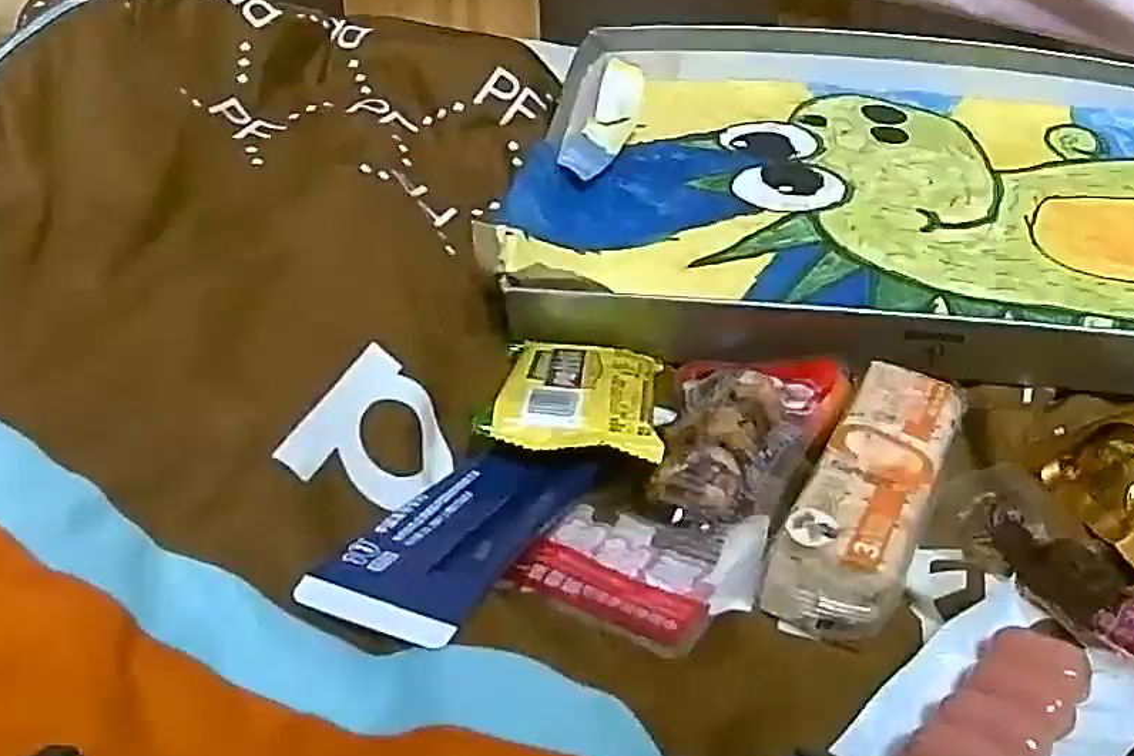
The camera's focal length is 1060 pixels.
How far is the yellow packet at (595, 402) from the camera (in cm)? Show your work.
Real size ≈ 5.0 cm
Opposite edges: (497, 391), (653, 409)
Size in the image = sqrt((653 - 497)^2 + (409 - 391)^2) = 157 px
Depth = focal length * real size / size in the image = 1060 * 5.0 / 157 = 33.8 cm
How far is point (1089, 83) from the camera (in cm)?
47.5
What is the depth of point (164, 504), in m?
0.275
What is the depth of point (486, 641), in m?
0.256
